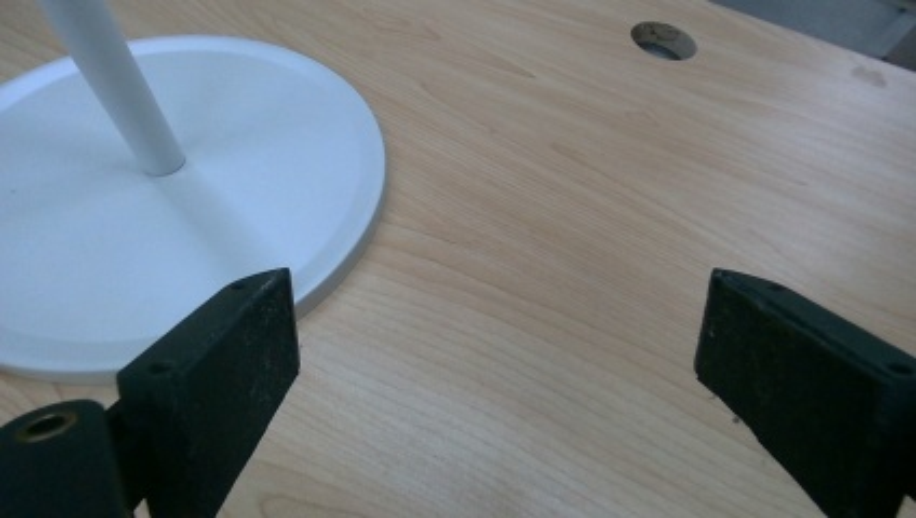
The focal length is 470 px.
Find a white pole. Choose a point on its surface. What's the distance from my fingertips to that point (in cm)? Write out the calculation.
Where the fingertips would meet: at (494, 285), depth ~ 11.2 cm
White pole: at (156, 145), depth ~ 20.7 cm
Forward = object depth - fingertip depth = 20.7 - 11.2 = 9.5 cm
Right of the fingertips ~ -14.2 cm
Down from the fingertips ~ -5.7 cm
Distance = sqrt(forward**2 + right**2 + down**2) = sqrt(9.5**2 + (-14.2)**2 + (-5.7)**2) = 18.0 cm
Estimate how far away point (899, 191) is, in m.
0.280
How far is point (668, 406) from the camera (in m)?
0.192
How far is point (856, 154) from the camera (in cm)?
29.4
